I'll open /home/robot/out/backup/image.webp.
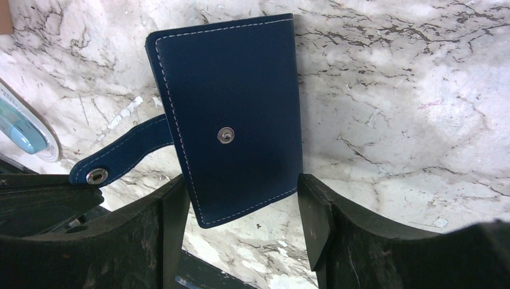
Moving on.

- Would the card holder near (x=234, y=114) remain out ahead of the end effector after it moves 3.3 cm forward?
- Nope
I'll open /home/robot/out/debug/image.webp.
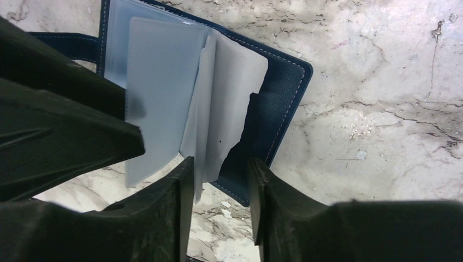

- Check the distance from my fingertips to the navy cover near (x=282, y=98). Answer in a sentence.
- I'd put it at 5.5 cm.
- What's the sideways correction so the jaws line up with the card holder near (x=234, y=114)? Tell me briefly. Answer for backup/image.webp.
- For the card holder near (x=234, y=114): 0.4 cm to the left.
